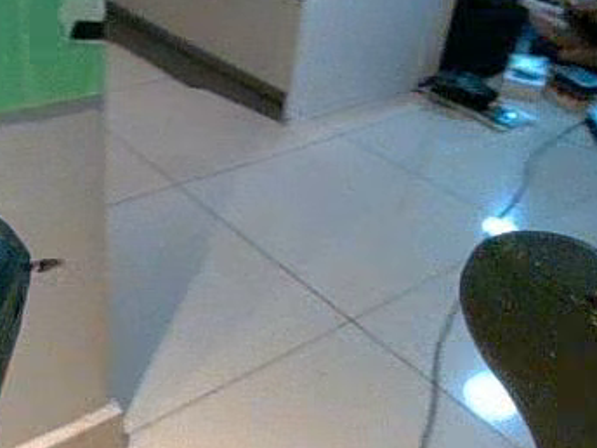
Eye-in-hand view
[INFO] the surface at x=101, y=26 z-depth: 0.644 meters.
[INFO] the surface at x=580, y=379 z-depth: 0.085 meters.
[INFO] the surface at x=504, y=362 z-depth: 0.101 meters.
[INFO] the surface at x=405, y=362 z-depth: 1.129 meters.
